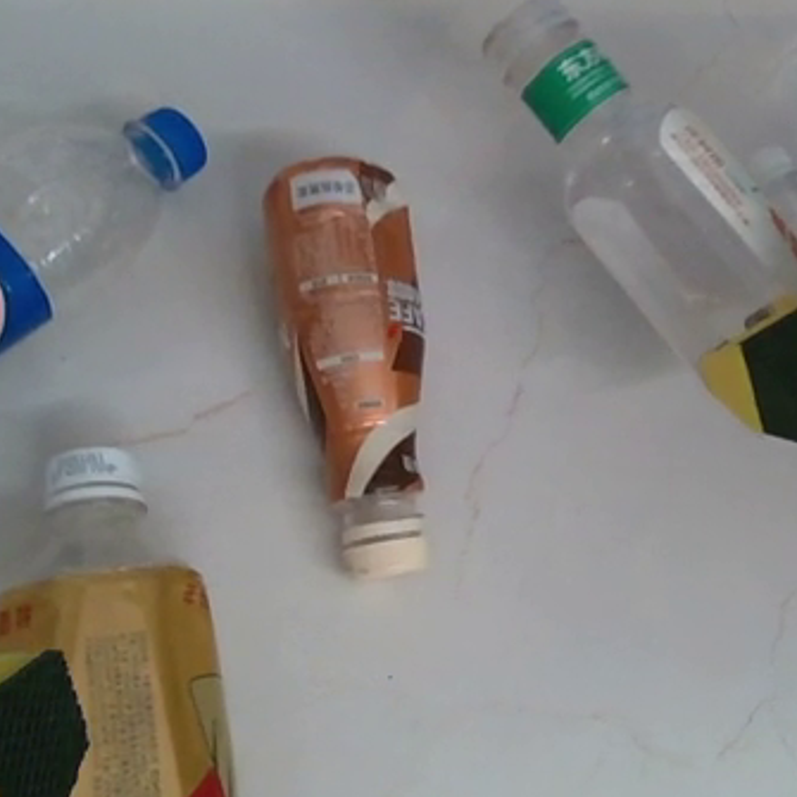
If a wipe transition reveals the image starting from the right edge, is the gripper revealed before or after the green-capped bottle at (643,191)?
After
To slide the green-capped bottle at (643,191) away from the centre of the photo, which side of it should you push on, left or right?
Left
